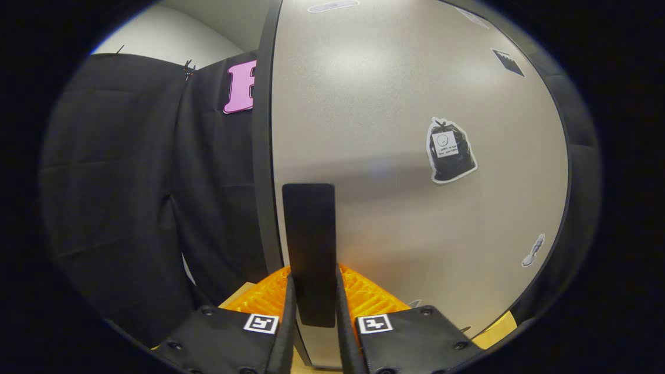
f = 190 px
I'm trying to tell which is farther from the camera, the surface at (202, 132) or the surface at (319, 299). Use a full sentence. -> Between the surface at (202, 132) and the surface at (319, 299), the one lying at greater depth is the surface at (202, 132).
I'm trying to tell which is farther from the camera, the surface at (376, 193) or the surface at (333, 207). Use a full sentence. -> Between the surface at (376, 193) and the surface at (333, 207), the one lying at greater depth is the surface at (376, 193).
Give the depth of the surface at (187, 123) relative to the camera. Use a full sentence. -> The image puts the surface at (187, 123) at a depth of 70.1cm.
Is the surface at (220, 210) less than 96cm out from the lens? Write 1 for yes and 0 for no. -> 1
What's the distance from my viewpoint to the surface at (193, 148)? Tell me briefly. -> The scene depth at the surface at (193, 148) is 70.9cm.
